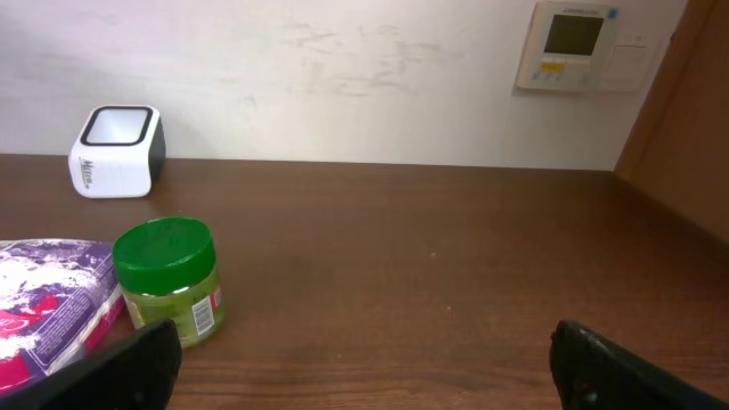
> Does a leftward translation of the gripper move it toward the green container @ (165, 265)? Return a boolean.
true
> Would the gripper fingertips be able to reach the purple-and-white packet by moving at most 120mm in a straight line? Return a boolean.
false
